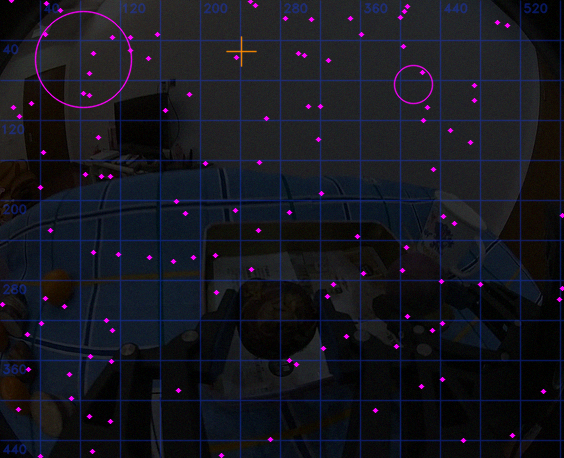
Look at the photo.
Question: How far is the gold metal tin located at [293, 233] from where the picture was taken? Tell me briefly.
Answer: About 0.222 m from the camera.

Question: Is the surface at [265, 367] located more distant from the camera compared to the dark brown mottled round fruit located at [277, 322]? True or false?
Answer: True

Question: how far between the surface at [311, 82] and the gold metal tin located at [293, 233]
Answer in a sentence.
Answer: They're about 1.143 m apart.

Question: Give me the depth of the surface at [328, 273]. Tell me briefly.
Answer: Around 0.228 m.

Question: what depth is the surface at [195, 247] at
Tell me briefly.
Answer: Depth: 0.219 m.

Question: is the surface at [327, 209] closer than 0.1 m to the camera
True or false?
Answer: False

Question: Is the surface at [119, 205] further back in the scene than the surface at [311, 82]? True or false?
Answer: False

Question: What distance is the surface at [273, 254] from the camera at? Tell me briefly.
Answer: Around 0.237 m.

